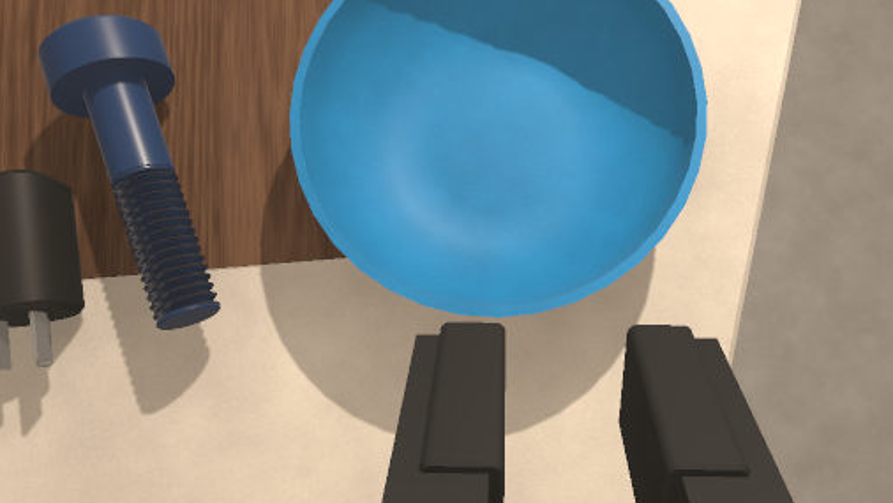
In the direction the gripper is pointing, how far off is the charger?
10.8cm
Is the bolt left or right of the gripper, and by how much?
left 12.5cm
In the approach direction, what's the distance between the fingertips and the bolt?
12.7cm
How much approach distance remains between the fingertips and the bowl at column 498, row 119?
15.2cm
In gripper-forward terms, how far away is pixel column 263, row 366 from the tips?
11.1cm
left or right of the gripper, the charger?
left
